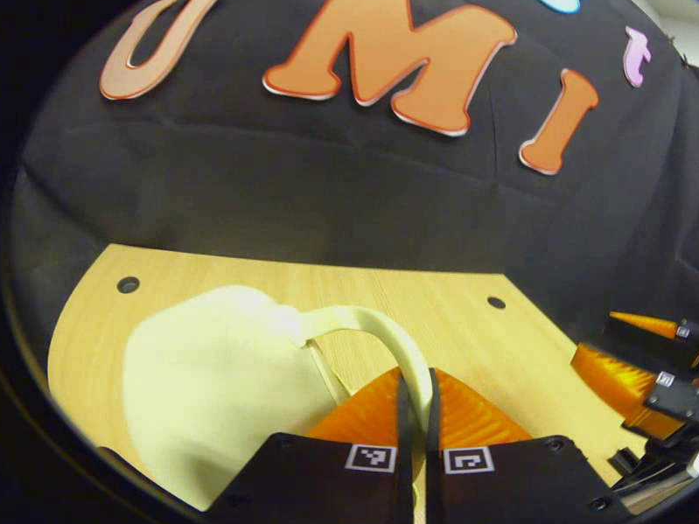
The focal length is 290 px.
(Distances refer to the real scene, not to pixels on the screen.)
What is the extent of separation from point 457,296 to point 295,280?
15.35 inches

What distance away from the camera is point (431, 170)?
492 mm

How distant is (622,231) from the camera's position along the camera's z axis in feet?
1.83

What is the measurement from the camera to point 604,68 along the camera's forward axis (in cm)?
26.6

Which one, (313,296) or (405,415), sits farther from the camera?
(313,296)

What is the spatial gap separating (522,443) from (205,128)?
0.56 m

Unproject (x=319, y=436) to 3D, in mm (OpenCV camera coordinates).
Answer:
(-16, 71, 82)

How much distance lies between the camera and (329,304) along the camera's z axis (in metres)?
0.56

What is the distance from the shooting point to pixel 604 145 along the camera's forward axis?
42.8cm

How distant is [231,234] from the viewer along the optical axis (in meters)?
0.56

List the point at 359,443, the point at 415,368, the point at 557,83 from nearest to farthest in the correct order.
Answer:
1. the point at 359,443
2. the point at 415,368
3. the point at 557,83

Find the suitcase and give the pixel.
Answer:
(211, 386)

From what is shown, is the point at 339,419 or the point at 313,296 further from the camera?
the point at 313,296

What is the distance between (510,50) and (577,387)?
0.81 meters

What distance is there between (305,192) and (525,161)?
477 mm

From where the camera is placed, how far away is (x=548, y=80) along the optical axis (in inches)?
13.13

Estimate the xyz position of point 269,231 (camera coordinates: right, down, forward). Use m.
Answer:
(-0.169, -0.069, 0.561)

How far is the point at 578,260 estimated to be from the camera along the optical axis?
2.175ft
